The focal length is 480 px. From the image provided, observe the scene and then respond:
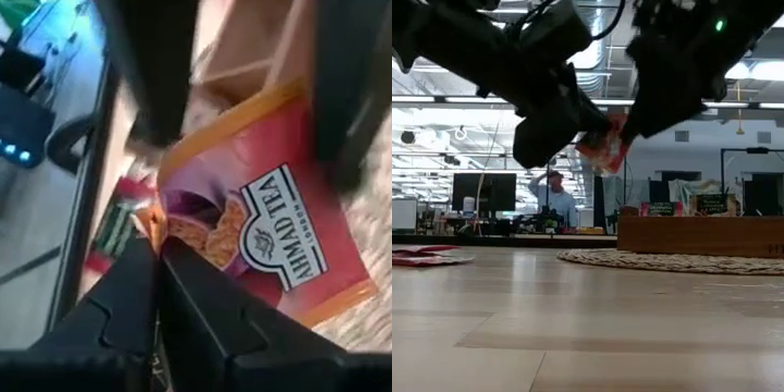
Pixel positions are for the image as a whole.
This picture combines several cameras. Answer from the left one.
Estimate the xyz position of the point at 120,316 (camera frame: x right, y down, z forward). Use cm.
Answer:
(-1.1, 1.7, 6.8)

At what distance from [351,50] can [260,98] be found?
0.022 meters

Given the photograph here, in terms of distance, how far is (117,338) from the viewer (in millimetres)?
62

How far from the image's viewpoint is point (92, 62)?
130.92 inches

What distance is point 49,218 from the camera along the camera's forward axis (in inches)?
111.84

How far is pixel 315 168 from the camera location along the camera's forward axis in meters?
0.111

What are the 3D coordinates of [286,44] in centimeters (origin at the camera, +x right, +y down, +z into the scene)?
(4.9, -8.5, 27.4)

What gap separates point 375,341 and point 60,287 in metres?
0.312

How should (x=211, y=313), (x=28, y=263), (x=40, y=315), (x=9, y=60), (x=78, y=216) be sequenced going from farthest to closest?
(x=9, y=60)
(x=28, y=263)
(x=40, y=315)
(x=78, y=216)
(x=211, y=313)

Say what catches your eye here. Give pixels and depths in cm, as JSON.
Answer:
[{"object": "red tea sachet", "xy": [274, 224], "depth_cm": 11.3}]

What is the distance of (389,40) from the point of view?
3.34 inches

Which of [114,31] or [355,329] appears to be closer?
[114,31]

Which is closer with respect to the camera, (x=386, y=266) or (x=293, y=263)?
(x=293, y=263)

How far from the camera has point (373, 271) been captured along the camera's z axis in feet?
0.785

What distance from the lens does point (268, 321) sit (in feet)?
0.229

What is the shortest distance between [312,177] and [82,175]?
441mm

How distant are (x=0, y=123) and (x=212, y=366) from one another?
353.5cm

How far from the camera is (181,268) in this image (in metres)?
0.088
